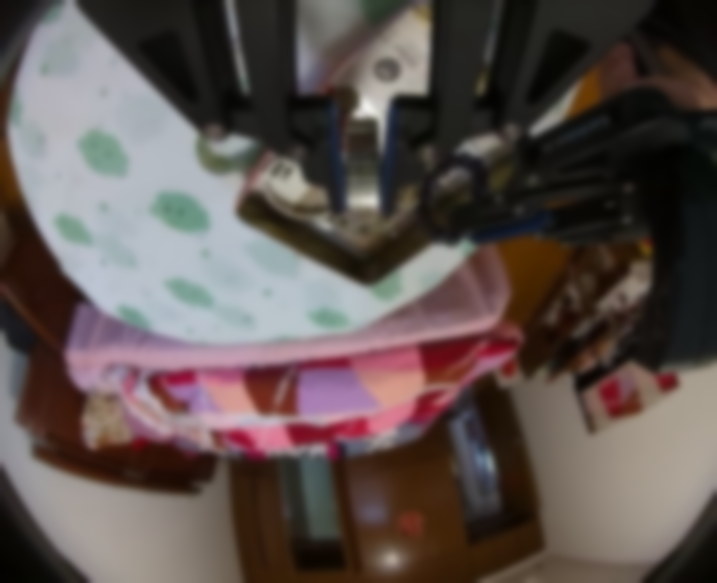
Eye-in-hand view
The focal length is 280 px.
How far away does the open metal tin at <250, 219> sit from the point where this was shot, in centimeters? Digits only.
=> 19.8
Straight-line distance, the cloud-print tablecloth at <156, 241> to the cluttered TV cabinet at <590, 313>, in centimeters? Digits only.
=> 188.0
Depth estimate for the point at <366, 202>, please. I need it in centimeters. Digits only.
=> 11.3
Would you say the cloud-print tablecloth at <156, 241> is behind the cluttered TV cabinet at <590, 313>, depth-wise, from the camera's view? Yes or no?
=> No
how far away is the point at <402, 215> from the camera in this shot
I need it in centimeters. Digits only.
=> 25.8
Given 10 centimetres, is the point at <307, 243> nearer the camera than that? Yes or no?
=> No
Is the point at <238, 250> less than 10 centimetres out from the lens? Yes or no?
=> No
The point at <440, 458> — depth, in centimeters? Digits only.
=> 258.6
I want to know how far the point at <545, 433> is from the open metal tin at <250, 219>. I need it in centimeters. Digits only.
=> 319.7
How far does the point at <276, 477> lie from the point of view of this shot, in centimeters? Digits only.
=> 236.5
